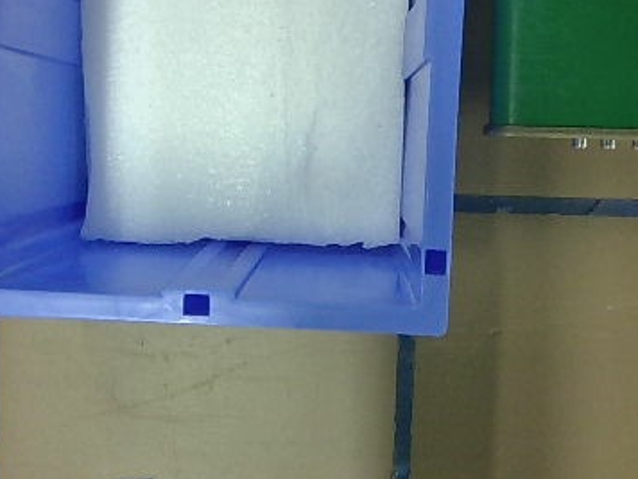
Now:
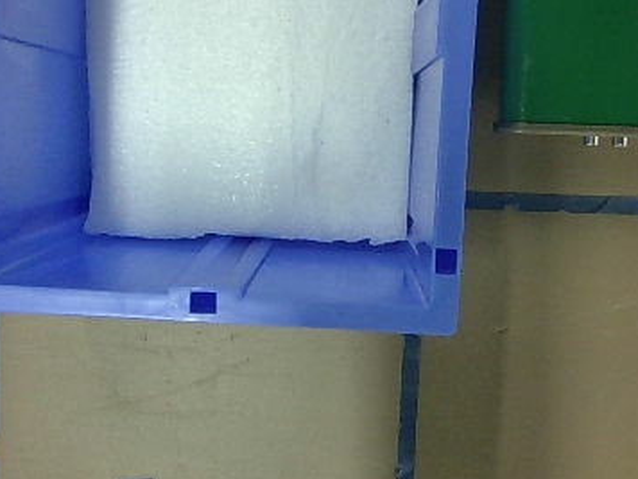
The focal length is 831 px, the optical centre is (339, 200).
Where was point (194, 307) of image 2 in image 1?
[188, 309]
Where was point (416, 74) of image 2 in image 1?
[407, 79]
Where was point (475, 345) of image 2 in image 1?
[469, 347]
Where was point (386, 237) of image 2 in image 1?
[379, 240]
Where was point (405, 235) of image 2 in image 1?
[398, 238]
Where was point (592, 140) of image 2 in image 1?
[581, 143]
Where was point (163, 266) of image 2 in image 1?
[159, 270]
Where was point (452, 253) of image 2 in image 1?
[441, 254]
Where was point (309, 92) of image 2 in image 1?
[301, 98]
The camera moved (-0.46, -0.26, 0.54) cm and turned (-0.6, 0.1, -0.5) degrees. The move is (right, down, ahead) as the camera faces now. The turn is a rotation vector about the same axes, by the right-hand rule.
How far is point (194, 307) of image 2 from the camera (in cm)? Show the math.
In image 1: (188, 309)
Lens distortion: small
Corrected for the turn = (188, 309) rotated by (0.6, -0.1, 0.5) degrees = (186, 299)
Disparity in x = 186 − 194 = -8 px, too small to triangulate
Depth ≈ 32.8 cm
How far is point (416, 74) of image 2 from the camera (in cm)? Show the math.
In image 1: (407, 79)
Lens distortion: small
Corrected for the turn = (407, 79) rotated by (0.6, -0.1, 0.5) degrees = (407, 71)
Disparity in x = 407 − 416 = -9 px, too small to triangulate
Depth ≈ 41.6 cm
